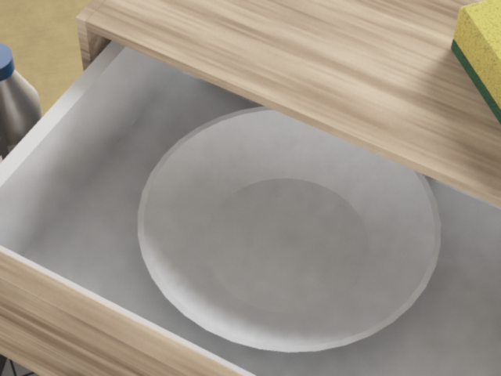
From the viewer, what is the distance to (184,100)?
592 mm

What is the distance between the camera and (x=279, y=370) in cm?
49.3

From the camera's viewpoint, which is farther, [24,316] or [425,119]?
[425,119]

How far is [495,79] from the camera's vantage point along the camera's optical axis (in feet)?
1.556

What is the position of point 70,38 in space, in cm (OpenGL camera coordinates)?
(-36.5, 30.3, -222.3)

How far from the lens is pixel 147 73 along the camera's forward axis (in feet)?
1.873

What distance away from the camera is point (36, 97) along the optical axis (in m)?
0.868

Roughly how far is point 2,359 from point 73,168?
0.365m

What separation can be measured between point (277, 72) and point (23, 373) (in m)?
0.456

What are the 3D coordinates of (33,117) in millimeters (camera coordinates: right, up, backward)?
(-171, 55, -862)

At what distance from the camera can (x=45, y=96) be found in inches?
83.67

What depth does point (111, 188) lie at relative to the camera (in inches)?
21.84

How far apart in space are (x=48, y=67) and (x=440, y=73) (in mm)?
1752

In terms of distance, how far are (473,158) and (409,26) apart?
3.27 inches

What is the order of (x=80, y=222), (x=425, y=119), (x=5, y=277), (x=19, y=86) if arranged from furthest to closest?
(x=19, y=86) → (x=80, y=222) → (x=425, y=119) → (x=5, y=277)

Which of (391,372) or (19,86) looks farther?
(19,86)

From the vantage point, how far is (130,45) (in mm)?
512

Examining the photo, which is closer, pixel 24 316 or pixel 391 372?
pixel 24 316

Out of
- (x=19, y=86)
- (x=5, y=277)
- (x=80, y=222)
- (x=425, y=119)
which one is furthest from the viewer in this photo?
(x=19, y=86)

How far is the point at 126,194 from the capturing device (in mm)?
552

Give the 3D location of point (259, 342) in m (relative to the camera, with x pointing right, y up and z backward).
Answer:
(0.004, -0.067, -0.474)

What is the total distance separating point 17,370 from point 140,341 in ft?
1.551

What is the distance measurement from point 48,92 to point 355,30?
167.9cm
